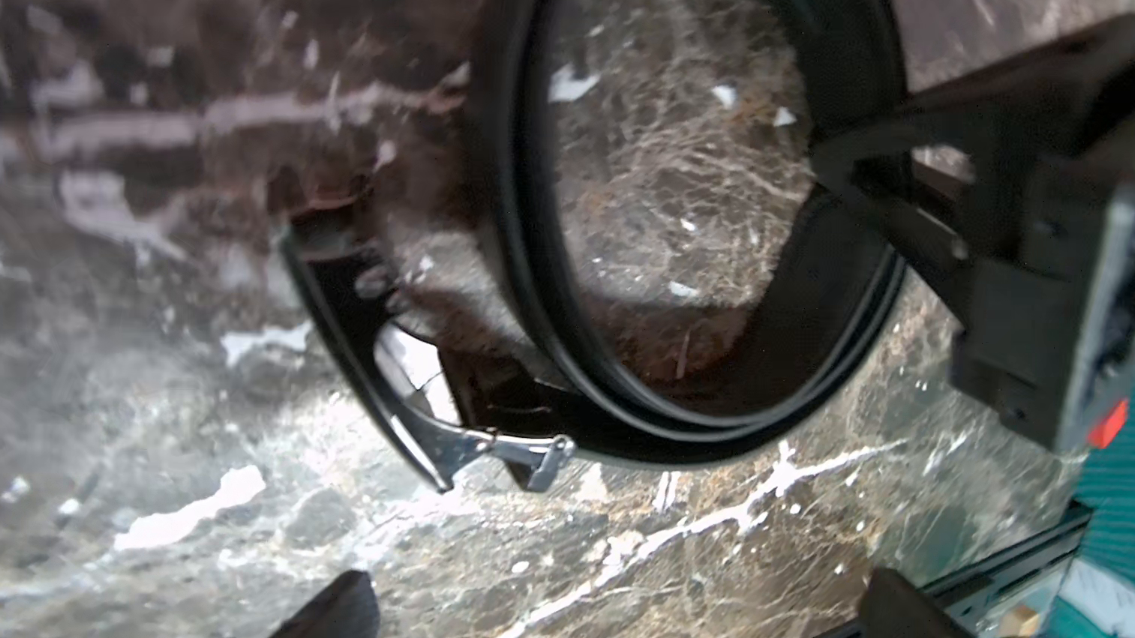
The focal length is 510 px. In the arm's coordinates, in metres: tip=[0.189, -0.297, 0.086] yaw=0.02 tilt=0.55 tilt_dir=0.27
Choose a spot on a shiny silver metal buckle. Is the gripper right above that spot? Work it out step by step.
Shiny silver metal buckle: pixel (483, 449)
Spot straight below the gripper: (541, 486)
Gap right in the picture ≈ -0.014 m
Gap up in the picture ≈ 0.015 m
Picture right, in the arm's axes = (cos(yaw), sin(yaw)) = (cos(0.02), sin(0.02)) = (1.000, 0.020)
Picture up, in the arm's axes = (-sin(yaw), cos(yaw)) = (-0.020, 1.000)
Move = gap right × picture right + gap up × picture up = -0.014 × (1.000, 0.020) + 0.015 × (-0.020, 1.000) = (-0.014, 0.015) m
New position = tip + move = (0.189, -0.297) + (-0.014, 0.015) = (0.175, -0.282) m
Distance to move = √((-0.014)² + 0.015²) = 0.021 m
Lined up (within 0.02 m)? 0.021 ≥ 0.02, so no
